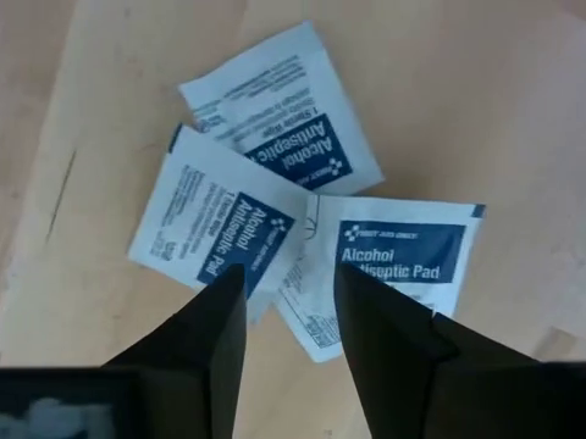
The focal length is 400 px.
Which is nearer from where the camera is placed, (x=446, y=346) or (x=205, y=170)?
(x=446, y=346)

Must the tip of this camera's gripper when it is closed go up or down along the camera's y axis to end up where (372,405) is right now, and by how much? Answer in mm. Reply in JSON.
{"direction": "down", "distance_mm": 23}

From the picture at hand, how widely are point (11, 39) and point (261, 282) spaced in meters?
0.10

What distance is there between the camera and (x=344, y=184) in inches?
4.57

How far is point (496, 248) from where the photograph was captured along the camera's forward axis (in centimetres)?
12.7

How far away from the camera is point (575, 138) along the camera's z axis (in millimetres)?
117

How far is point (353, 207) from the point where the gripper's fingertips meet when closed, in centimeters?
2.6

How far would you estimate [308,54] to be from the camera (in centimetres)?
10.8

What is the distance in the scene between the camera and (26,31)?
10.7cm

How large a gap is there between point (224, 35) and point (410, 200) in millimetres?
72

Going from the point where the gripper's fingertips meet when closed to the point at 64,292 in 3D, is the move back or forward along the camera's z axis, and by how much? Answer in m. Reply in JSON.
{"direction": "forward", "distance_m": 0.023}

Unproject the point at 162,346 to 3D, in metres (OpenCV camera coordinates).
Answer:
(-0.021, 0.020, 0.062)

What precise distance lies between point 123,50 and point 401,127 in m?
0.08

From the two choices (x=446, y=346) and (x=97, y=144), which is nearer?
(x=446, y=346)

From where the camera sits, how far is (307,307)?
13.2cm

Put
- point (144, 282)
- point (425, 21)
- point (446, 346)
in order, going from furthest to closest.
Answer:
point (144, 282) > point (425, 21) > point (446, 346)

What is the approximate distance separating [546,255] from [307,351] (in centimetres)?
8.2

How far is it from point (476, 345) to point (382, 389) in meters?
0.02

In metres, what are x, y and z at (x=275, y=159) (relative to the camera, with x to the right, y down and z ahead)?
(-0.005, -0.018, 0.115)

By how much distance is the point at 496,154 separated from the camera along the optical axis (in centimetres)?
11.8

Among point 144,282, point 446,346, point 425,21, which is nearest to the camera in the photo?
point 446,346

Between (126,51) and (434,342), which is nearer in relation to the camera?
(434,342)

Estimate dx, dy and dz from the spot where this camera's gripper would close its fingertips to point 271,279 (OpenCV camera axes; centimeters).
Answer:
(-0.9, 0.2, 1.8)

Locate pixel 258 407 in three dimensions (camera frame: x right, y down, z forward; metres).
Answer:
(-0.013, 0.070, 0.147)

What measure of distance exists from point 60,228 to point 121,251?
0.071 feet

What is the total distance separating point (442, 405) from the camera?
2.47 inches

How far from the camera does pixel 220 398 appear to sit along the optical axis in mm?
68
